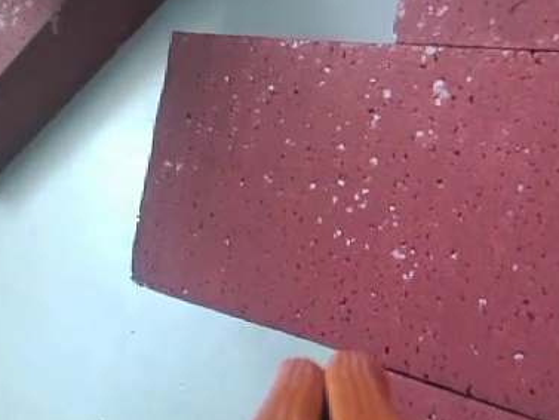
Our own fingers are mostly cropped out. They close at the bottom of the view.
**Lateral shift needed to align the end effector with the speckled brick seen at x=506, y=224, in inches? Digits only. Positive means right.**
+2.4

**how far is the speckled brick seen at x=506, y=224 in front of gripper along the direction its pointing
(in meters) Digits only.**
0.126

